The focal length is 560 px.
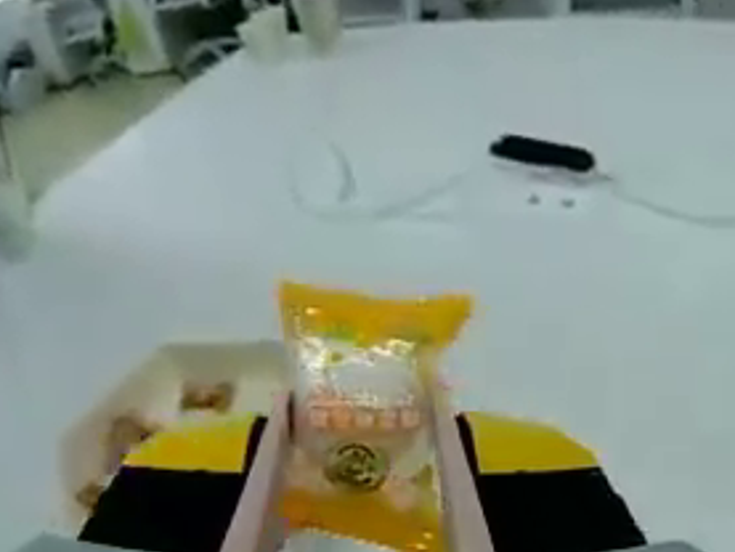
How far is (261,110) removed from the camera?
0.831 metres

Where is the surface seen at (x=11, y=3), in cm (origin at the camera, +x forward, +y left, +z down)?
(377.0, 314.3, -220.2)

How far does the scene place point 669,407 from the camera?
32.4cm

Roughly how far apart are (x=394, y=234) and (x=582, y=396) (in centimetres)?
24.2

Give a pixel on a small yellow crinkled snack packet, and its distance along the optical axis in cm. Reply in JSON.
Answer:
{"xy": [364, 402], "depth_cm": 13.1}

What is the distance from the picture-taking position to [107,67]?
13.320ft

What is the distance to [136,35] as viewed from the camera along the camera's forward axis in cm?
353.6

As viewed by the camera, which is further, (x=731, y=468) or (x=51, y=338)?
(x=51, y=338)

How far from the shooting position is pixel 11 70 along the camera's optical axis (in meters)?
3.940

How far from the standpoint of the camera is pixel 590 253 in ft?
1.476

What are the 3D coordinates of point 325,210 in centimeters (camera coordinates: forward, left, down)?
(58.1, 4.4, -6.7)

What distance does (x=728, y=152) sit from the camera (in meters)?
0.504

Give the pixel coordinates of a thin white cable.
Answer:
(693,218)

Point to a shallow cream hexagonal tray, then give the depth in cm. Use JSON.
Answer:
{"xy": [141, 402], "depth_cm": 40.0}

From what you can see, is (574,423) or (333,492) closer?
(333,492)

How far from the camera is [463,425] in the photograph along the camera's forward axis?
10.2 centimetres

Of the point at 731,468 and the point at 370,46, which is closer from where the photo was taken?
the point at 731,468

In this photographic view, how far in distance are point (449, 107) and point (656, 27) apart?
0.441 meters

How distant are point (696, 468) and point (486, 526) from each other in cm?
29.1

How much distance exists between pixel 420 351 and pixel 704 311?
333 mm
